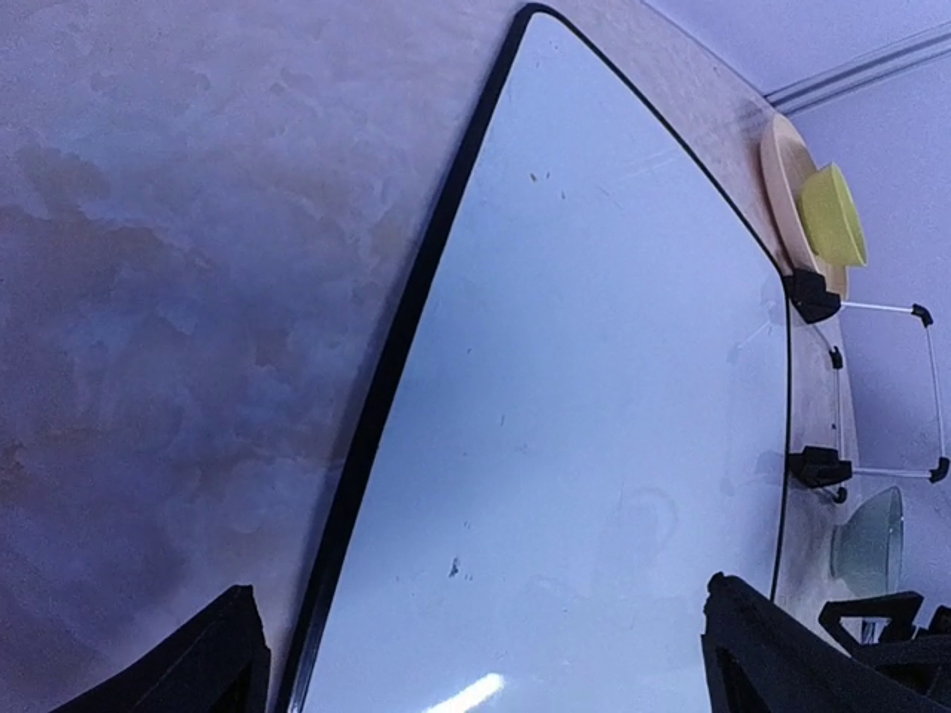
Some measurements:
### Does the end effector have to travel left to line up with the whiteboard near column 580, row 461? True or false?
false

### How far from the camera would you say the whiteboard is? Answer in a sentence.
The camera sees the whiteboard at a depth of 18.7 centimeters.

